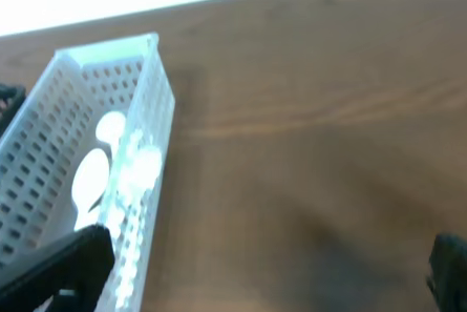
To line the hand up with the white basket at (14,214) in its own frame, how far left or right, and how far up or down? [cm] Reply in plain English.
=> Move 22.1 cm left and 11.6 cm down.
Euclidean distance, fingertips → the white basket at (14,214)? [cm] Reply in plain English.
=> It's 29.7 cm.
